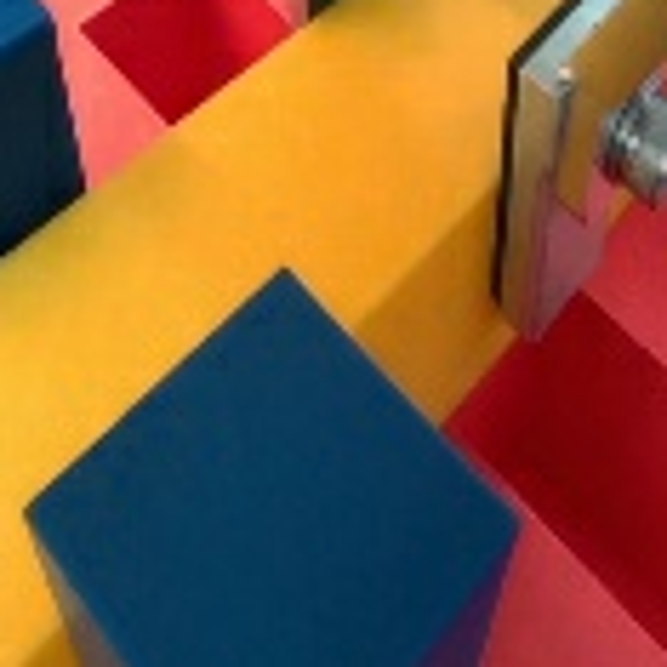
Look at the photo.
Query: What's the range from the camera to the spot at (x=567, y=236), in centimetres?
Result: It's about 12.2 centimetres away.
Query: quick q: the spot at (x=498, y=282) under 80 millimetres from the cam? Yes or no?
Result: No
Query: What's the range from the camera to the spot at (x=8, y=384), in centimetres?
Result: I'd say 10.3 centimetres.
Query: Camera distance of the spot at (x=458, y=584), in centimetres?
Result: Around 7.3 centimetres.
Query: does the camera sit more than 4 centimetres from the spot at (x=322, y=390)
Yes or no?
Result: Yes
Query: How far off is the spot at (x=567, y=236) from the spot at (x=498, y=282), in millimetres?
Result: Around 15 millimetres.
